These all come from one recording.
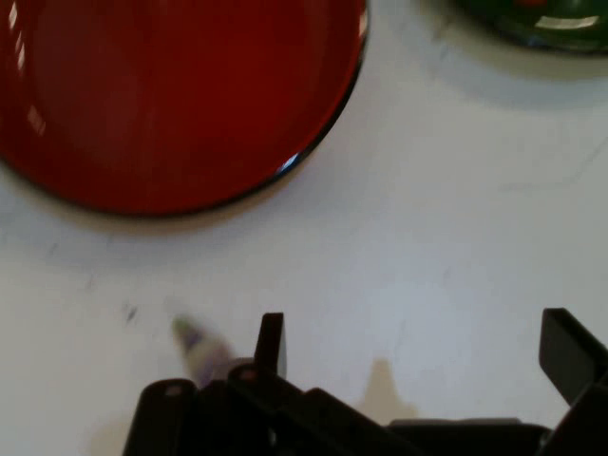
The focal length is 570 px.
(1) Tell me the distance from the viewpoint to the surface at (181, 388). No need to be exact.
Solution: 5 in.
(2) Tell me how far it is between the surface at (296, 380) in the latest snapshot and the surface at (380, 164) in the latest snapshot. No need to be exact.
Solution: 6 in.
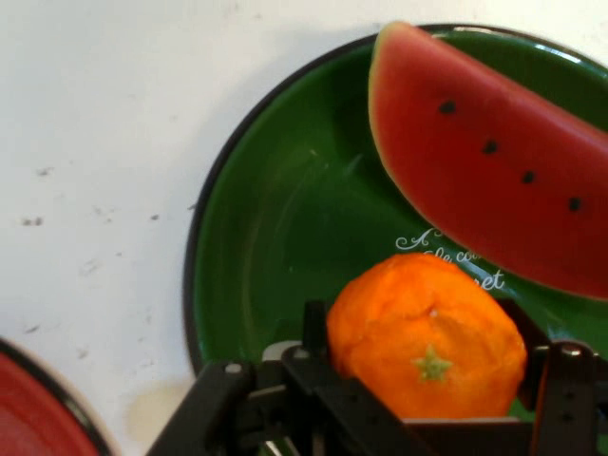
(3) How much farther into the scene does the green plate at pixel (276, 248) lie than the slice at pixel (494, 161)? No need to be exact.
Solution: 2 in.
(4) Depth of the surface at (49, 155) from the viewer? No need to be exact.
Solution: 11 in.
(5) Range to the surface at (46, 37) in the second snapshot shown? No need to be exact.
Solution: 11 in.
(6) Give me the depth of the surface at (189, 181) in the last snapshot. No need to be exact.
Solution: 11 in.
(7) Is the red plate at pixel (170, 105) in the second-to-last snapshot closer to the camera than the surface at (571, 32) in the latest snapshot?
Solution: No.
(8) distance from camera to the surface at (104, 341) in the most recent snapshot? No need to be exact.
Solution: 10 in.
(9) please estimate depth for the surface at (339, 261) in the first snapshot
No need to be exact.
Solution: 13 in.
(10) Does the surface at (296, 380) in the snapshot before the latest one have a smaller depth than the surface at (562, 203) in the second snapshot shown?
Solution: No.
